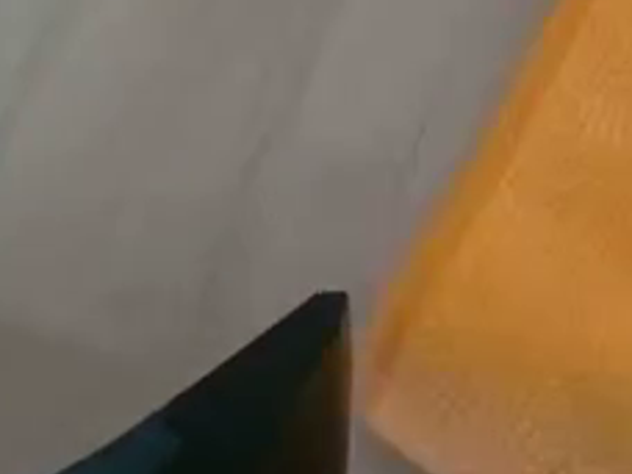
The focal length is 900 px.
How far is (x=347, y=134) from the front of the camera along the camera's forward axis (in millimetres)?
139

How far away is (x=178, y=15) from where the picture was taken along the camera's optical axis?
0.477ft

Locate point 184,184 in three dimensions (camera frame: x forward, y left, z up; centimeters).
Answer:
(14.0, 2.0, 0.8)

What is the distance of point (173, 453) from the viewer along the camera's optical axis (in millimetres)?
71

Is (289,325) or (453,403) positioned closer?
(289,325)

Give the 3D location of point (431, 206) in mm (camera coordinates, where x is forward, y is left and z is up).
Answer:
(136, -18, 5)

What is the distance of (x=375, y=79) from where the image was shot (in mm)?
141

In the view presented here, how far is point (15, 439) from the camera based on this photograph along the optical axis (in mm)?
133

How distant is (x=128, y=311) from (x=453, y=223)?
4.9 centimetres

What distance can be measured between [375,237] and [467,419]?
1.18 inches

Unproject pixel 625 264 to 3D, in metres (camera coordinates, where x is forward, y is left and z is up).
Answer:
(0.131, -0.046, -0.004)

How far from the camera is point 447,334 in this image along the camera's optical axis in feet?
0.430

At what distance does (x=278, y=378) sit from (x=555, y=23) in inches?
3.30

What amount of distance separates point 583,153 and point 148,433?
0.086 metres

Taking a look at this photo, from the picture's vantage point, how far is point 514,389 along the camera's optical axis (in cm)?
12.9

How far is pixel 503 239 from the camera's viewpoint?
13.3cm

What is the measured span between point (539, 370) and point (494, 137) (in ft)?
0.118

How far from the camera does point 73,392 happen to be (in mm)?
134

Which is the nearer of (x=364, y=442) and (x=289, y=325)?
(x=289, y=325)
